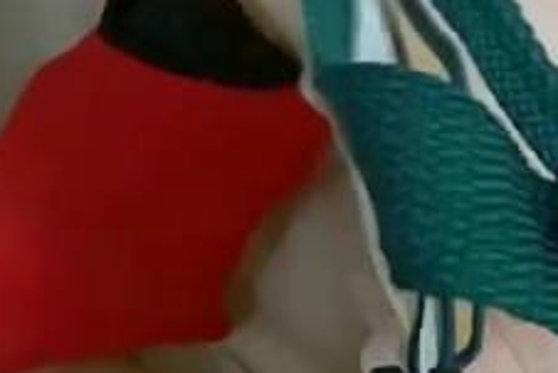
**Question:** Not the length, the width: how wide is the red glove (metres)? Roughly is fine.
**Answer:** 0.07 meters

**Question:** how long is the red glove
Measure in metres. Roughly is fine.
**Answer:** 0.10 meters

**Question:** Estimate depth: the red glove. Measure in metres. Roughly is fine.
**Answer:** 0.19 meters

